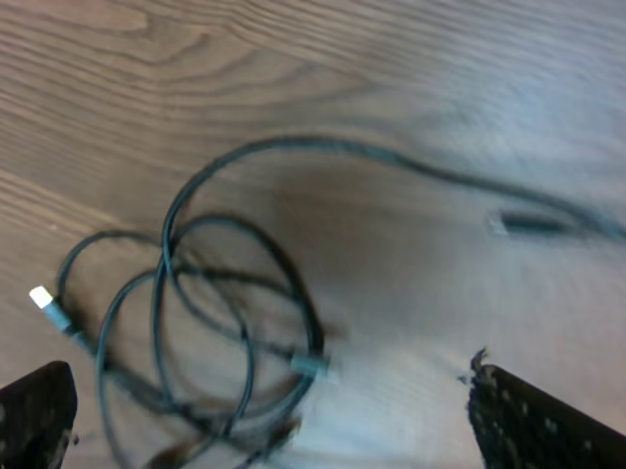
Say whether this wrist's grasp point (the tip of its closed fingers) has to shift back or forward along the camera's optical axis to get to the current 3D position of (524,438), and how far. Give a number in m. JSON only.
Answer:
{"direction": "back", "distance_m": 0.017}

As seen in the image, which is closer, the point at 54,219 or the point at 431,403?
the point at 431,403

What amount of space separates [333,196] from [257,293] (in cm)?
7.5

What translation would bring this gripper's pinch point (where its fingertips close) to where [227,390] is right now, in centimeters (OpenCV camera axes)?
(-4.6, 6.7, 17.5)

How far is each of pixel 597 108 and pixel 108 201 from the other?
0.27 metres

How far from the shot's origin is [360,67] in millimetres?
224

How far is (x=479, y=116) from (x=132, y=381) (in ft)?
0.88

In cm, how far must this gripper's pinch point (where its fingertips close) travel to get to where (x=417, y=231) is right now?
15.8

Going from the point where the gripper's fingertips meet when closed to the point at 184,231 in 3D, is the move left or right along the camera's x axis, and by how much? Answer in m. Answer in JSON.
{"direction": "left", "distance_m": 0.070}

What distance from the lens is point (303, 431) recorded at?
0.871 ft

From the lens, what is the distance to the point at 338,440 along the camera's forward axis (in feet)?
0.86

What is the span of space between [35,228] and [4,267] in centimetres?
4.3

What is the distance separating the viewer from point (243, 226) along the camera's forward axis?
0.25m

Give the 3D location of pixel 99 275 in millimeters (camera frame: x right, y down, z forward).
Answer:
(-142, 27, 271)

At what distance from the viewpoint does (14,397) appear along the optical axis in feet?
0.23

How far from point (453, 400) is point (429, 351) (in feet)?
0.10

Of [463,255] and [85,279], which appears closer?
[463,255]

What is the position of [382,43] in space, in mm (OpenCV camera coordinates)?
(35, -98, 221)

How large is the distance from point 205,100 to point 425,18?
0.12 m

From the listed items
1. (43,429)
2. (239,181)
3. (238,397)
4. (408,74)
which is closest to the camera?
(43,429)

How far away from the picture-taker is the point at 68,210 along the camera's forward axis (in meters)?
0.27

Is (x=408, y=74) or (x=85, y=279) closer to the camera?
(x=408, y=74)

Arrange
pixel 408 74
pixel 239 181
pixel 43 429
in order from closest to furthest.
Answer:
pixel 43 429 < pixel 408 74 < pixel 239 181

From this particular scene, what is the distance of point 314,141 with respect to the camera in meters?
0.23

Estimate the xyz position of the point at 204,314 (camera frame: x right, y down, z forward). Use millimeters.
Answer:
(-69, 51, 263)

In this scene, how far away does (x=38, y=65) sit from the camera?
0.832ft

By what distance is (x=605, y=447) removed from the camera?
0.211 feet
